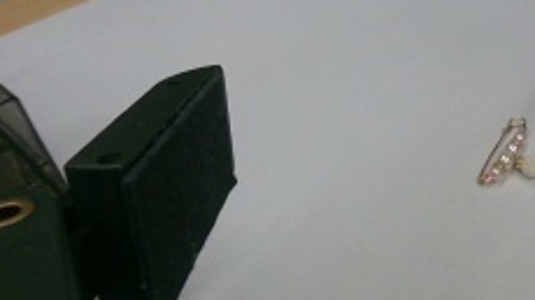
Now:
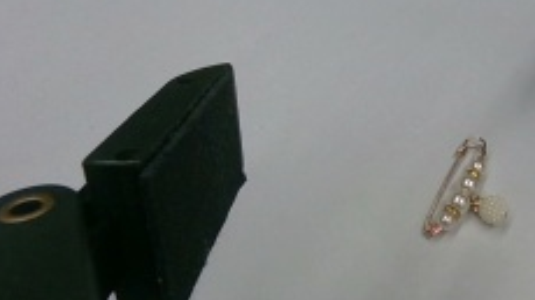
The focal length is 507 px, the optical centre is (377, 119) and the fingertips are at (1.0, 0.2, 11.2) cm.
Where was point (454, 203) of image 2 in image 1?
[501, 160]
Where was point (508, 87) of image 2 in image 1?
out of view
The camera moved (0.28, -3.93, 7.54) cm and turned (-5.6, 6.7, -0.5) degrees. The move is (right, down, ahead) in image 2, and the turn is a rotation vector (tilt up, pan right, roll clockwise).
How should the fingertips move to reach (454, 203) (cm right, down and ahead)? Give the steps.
Match in image 1: (501, 160)
Lens distortion: small
Without the rotation = (501, 160) rotated by (5.6, -6.7, 0.5) degrees = (439, 111)
Parallax in y = 111 − 203 = -92 px
Pixels from centre = 111 − 119 = -8 px
Depth = (focal length × move down − pixels from centre × move ahead) / parallax = (507 × (-3.93) − (-8) × 7.54) / (-92) = (-1992.51 − (-60.32)) / (-92) = -1932.19 / (-92) = 21.0 cm
Right of the camera = (x − centre x) × depth / focal length = (454 − 377) × 21.0 / 507 = 3.2 cm
Down from the camera = (y − centre y) × depth / focal length = (203 − 119) × 21.0 / 507 = 3.5 cm
Offset = (right, down, depth) − fingertips = (3.2, 3.5, 21.0) − (1.0, 0.2, 11.2) = (2.2, 3.3, 9.8) cm
If I closed now, would that point be between the fingertips? no
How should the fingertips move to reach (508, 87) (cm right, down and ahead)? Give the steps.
Match in image 1: out of view, so can't triangulate
Depth by eye ≈ 27.3 cm
Right of the camera = (x − centre x) × depth / focal length = (508 − 377) × 27.3 / 507 = 7.1 cm
Down from the camera = (y − centre y) × depth / focal length = (87 − 119) × 27.3 / 507 = -1.7 cm
Offset = (right, down, depth) − fingertips = (7.1, -1.7, 27.3) − (1.0, 0.2, 11.2) = (6.1, -1.9, 16.1) cm
If I closed now, would that point be between the fingertips? no
